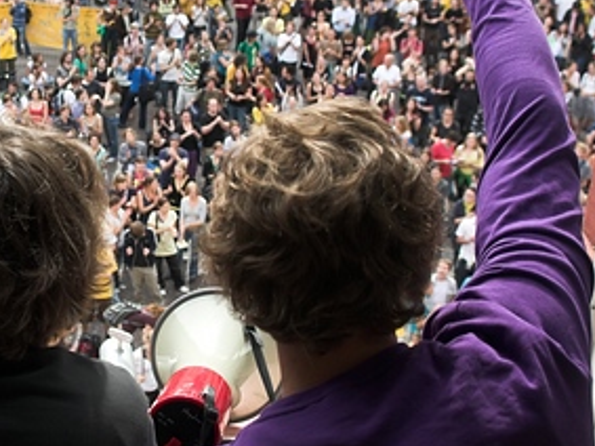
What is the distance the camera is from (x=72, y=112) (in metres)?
8.44

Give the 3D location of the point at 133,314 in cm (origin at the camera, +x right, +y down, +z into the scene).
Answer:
(-84, 47, 526)

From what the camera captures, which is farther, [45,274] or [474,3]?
[474,3]

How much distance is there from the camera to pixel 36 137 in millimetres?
1033

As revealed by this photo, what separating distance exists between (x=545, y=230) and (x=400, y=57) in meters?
9.82

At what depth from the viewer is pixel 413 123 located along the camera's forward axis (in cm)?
854

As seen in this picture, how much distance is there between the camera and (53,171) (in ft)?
3.34

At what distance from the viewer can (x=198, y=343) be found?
1.64 metres

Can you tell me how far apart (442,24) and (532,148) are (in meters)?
10.5

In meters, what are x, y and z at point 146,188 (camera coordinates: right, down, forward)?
(-1.02, -0.23, 6.91)

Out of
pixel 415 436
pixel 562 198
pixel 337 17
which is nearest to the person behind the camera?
pixel 415 436

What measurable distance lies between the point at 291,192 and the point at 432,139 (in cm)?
776

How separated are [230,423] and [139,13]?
38.3 feet

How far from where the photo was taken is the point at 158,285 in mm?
6783

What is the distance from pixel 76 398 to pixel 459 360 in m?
0.37

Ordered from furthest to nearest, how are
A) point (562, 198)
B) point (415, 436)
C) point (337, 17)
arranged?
1. point (337, 17)
2. point (562, 198)
3. point (415, 436)

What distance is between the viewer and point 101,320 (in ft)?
19.1

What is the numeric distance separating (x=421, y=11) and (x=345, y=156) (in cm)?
1086

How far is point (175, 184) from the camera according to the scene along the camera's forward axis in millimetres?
7246

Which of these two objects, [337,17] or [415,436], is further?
[337,17]

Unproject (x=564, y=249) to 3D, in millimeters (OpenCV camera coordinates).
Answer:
(266, 25, 1108)

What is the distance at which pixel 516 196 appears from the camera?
3.72 feet
